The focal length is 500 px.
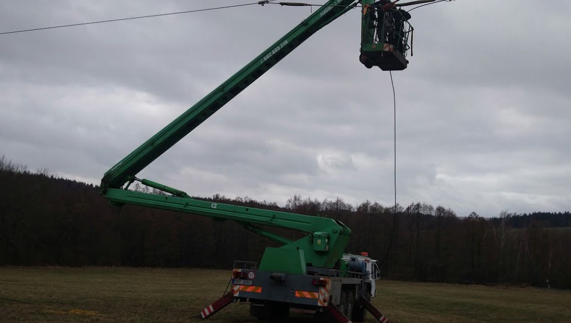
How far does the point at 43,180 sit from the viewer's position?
62.6 metres

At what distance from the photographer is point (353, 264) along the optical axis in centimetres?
2097

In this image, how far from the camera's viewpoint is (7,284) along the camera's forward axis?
2487cm

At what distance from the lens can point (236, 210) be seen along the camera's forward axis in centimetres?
1525

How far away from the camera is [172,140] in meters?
15.5

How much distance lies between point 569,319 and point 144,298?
65.0 ft

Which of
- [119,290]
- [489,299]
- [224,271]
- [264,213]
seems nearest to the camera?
[264,213]

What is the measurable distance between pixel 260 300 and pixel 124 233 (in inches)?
2584

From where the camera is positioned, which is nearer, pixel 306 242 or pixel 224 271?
pixel 306 242

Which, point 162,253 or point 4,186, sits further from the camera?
point 162,253

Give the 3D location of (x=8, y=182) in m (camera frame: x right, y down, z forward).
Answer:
(-32.03, 2.49, 58.17)

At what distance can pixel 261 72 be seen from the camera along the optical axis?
1475 centimetres

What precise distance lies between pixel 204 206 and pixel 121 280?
1073 inches

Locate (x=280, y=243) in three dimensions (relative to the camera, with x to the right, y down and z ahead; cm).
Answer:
(-16, 255, 1550)

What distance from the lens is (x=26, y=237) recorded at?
5774cm

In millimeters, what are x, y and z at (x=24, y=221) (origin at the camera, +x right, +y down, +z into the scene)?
(-30059, 6956, 57629)

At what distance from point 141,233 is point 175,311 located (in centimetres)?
6334

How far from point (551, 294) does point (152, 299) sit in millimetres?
49241

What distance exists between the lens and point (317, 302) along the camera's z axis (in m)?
12.8

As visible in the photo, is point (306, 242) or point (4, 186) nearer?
point (306, 242)

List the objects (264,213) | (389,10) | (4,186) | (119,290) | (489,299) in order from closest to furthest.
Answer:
(389,10)
(264,213)
(119,290)
(489,299)
(4,186)

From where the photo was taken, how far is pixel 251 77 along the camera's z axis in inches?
581

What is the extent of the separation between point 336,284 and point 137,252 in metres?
67.4
